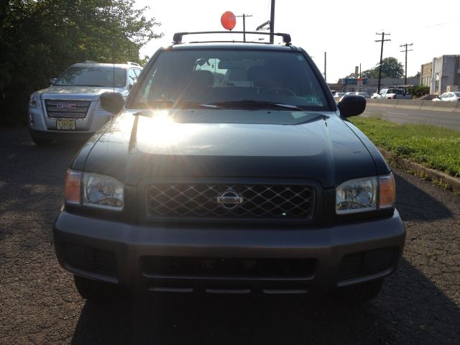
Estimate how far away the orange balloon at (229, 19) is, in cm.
759.0
